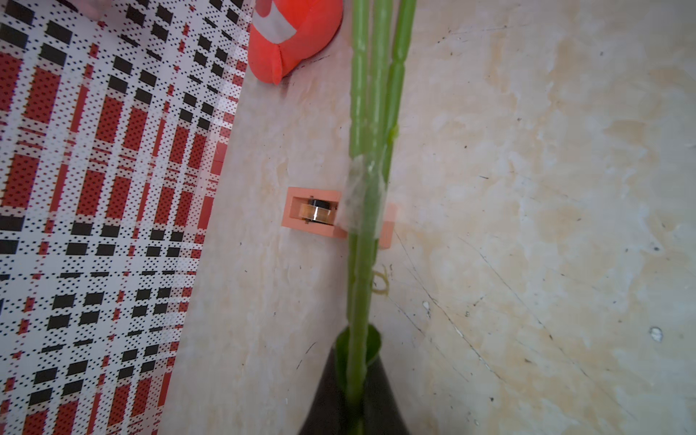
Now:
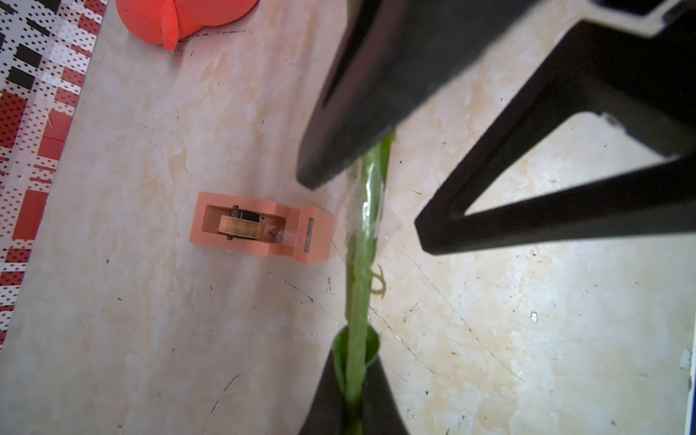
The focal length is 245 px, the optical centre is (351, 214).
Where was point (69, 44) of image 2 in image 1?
[227, 96]
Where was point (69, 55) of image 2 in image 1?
[227, 103]
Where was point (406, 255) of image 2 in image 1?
[470, 245]
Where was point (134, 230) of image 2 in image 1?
[255, 221]
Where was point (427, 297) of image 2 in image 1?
[495, 292]
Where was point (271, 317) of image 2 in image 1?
[341, 296]
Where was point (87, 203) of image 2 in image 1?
[232, 203]
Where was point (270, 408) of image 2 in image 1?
hidden
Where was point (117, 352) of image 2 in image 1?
[243, 309]
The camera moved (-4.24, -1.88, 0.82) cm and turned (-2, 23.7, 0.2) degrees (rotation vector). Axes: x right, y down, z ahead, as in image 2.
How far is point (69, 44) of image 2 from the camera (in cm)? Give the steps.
In image 1: (227, 96)
Lens distortion: small, but non-square pixels can throw off triangulation
Depth ~ 36.1 cm
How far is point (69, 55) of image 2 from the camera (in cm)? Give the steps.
In image 1: (227, 103)
Lens distortion: small, but non-square pixels can throw off triangulation
Depth ~ 36.4 cm
